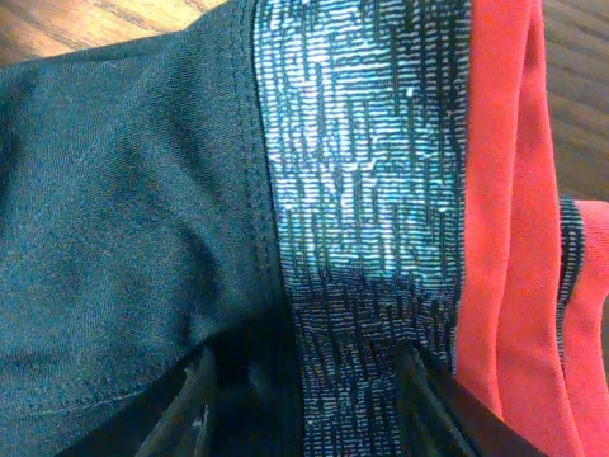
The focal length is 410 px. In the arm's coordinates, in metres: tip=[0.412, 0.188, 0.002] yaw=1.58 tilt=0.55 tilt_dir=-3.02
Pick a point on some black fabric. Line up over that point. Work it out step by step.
Black fabric: at (90, 254)
Where the gripper would land: (305, 375)
Error right in the picture ≈ -0.057 m
Error up in the picture ≈ 0.029 m
Picture right, in the arm's axes = (cos(yaw), sin(yaw)) = (cos(1.58), sin(1.58)) = (-0.009, 1.000)
Picture up, in the arm's axes = (-sin(yaw), cos(yaw)) = (-1.000, -0.009)
Move = error right · picture right + error up · picture up = -0.057 · (-0.009, 1.000) + 0.029 · (-1.000, -0.009) = (-0.028, -0.057) m
New position = tip + move = (0.412, 0.188) + (-0.028, -0.057) = (0.384, 0.131) m
Distance to move = √((-0.028)² + (-0.057)²) = 0.064 m
Lined up before the move (within 0.02 m)? 0.064 ≥ 0.02, so no
